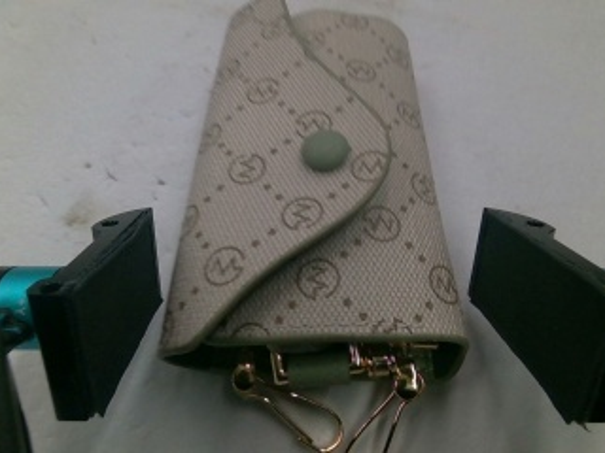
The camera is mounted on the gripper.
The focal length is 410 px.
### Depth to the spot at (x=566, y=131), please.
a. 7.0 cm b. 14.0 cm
b

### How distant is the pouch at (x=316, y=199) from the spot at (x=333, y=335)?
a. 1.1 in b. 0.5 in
a

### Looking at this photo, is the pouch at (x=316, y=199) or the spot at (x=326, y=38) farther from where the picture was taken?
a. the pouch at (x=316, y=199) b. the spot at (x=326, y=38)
b

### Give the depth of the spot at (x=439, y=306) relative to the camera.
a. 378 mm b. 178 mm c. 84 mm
c

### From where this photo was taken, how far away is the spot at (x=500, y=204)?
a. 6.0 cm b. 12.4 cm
b

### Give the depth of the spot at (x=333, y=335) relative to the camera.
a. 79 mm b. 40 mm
a

